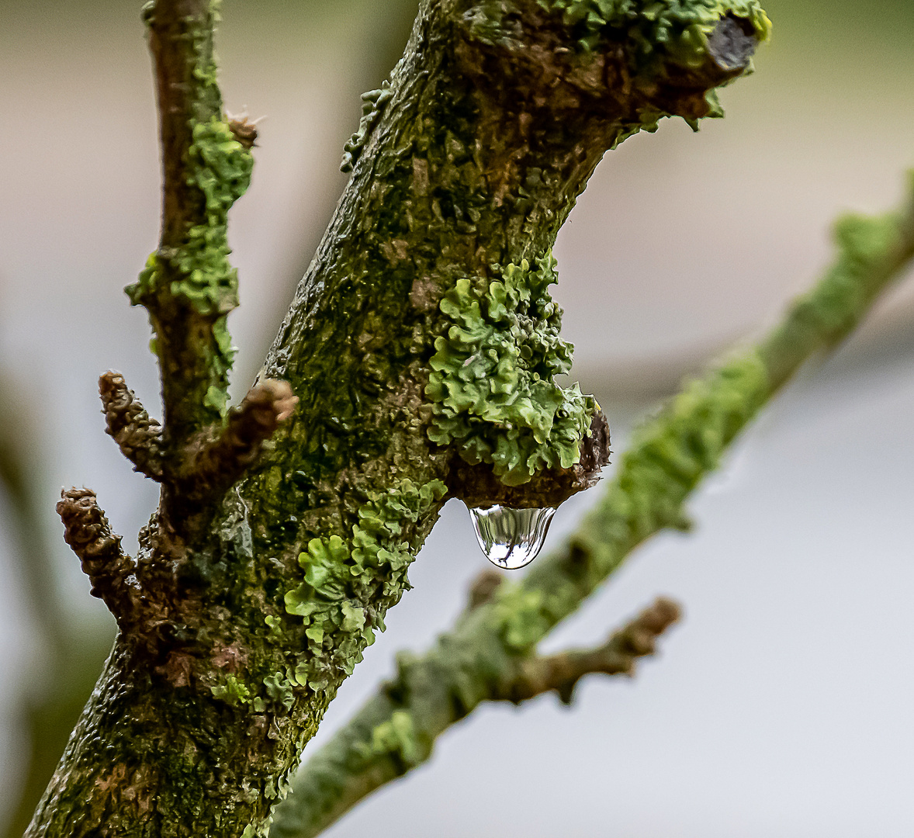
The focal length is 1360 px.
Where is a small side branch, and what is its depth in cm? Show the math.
Position in the image: (591, 659)
Endpoints: (494, 699), (681, 613)
Size in pixels = √((681 - 494)² + (699 - 613)²) = 206 px
Physical size ≈ 1.5 cm
Depth = focal length × physical size / size in pixels = 1360 × 1.5 / 206 = 9.9 cm
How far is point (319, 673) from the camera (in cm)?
7.3
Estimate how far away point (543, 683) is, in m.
0.10
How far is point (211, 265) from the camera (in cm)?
6.1
